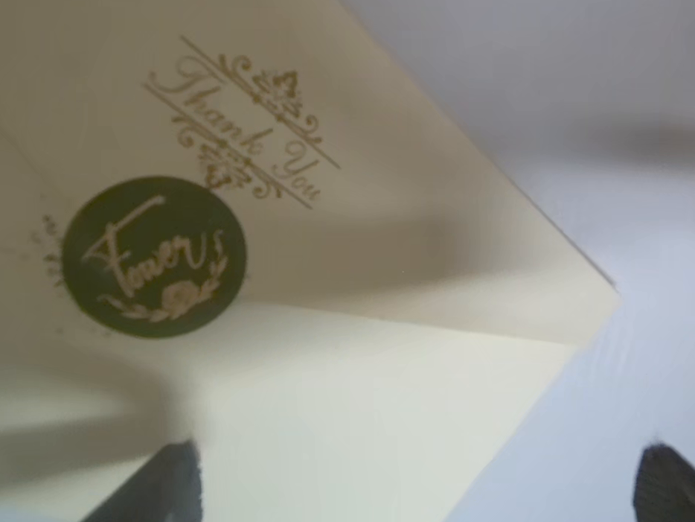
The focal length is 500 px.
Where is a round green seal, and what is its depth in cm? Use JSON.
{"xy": [155, 252], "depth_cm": 9.2}
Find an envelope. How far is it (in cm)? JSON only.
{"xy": [12, 18], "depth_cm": 7.5}
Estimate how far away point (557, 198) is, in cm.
12.8
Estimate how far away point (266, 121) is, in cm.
9.4
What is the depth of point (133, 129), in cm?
8.6
